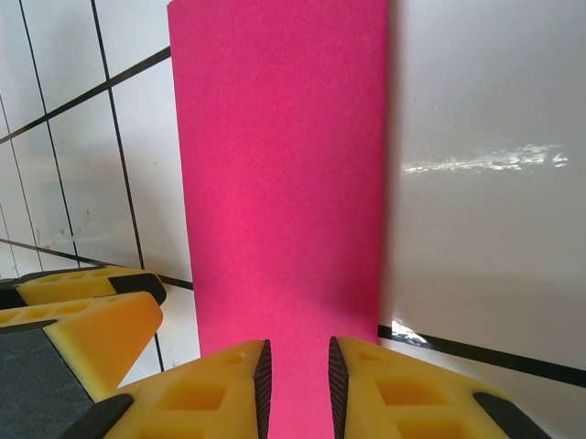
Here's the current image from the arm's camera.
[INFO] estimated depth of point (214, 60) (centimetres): 12.7
